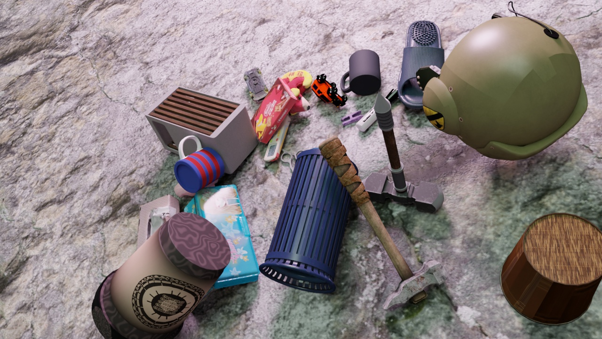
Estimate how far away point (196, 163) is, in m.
0.883
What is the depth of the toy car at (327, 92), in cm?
101.0
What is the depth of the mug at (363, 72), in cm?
100.4
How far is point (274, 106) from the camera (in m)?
0.996
